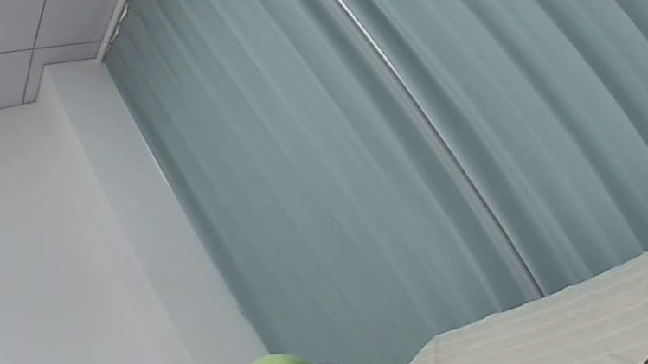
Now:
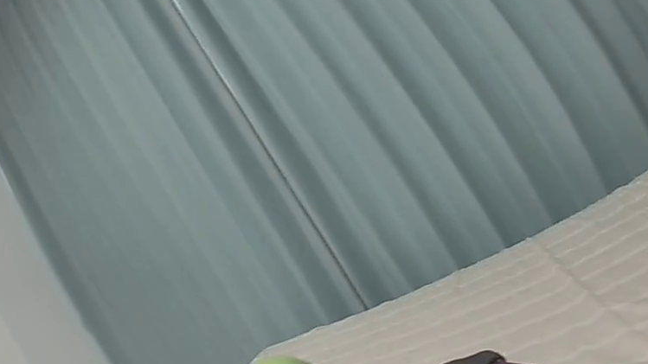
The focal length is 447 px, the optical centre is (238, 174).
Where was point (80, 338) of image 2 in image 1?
[237, 324]
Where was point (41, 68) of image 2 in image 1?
[190, 61]
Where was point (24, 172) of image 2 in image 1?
[179, 163]
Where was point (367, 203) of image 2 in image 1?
[544, 180]
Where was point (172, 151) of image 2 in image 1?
[332, 134]
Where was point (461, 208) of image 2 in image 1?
[646, 183]
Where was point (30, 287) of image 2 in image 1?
[188, 274]
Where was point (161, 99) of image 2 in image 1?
[317, 82]
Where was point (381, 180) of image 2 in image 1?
[558, 154]
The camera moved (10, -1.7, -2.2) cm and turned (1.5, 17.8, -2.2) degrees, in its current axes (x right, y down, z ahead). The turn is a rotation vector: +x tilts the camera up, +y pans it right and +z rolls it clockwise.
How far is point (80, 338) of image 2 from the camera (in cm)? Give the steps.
In image 1: (237, 324)
Lens distortion: too large to triangulate
Estimated depth ~ 252.7 cm
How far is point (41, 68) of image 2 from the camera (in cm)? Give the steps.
In image 1: (190, 61)
Lens distortion: too large to triangulate
Estimated depth ~ 234.1 cm
